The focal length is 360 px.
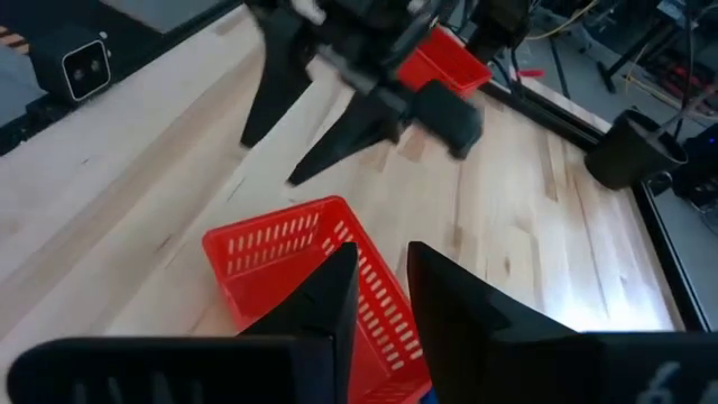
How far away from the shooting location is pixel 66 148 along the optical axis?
29.1 centimetres

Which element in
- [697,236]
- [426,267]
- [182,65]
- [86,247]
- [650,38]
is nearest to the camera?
[426,267]

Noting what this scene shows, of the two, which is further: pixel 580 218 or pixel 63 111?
pixel 580 218

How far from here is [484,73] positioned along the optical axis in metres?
0.570

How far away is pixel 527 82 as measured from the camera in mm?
731

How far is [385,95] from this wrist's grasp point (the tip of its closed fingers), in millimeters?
131

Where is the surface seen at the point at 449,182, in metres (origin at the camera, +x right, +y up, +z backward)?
(0.117, 0.026, -0.464)

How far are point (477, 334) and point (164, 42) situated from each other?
463mm

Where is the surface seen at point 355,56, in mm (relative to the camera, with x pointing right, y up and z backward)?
(-1, 86, -217)

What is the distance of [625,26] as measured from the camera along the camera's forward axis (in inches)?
163.71

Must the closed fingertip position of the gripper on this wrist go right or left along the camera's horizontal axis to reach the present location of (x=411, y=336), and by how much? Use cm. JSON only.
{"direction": "right", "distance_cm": 2.8}

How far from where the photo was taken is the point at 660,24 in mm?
3952

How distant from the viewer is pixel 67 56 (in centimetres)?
28.0

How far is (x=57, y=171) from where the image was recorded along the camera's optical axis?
10.94 inches

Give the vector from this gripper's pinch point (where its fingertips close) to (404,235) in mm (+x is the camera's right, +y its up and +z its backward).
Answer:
(39, -15, -271)

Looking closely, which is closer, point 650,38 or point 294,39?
point 294,39

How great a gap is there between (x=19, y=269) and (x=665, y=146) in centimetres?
81.4

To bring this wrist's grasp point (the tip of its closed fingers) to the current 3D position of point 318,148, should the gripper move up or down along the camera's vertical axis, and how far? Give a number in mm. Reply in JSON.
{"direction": "up", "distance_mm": 51}

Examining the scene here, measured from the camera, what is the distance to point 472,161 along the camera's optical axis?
515mm

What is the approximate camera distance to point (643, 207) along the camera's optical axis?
0.631 metres

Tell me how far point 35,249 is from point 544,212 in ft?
1.787

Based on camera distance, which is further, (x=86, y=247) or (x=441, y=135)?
(x=86, y=247)

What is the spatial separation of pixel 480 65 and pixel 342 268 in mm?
570

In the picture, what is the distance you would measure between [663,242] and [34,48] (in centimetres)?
79.6

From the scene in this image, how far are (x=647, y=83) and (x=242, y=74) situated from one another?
541.0 cm

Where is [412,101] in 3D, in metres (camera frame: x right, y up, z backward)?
(0.031, 0.057, -0.206)

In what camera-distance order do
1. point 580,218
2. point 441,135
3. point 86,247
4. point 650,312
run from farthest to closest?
1. point 580,218
2. point 650,312
3. point 86,247
4. point 441,135
